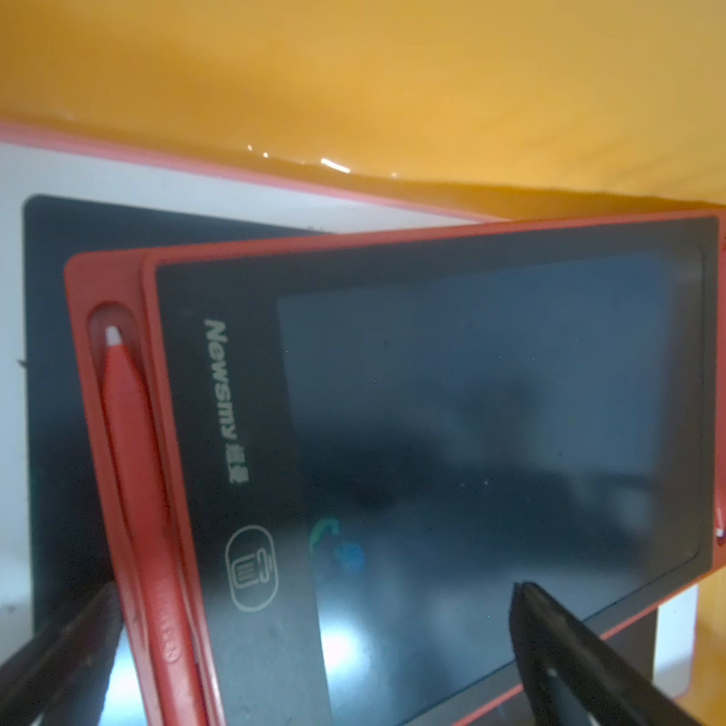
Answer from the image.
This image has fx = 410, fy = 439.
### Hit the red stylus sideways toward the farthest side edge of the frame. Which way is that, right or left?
Right.

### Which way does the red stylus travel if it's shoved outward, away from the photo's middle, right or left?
Left.

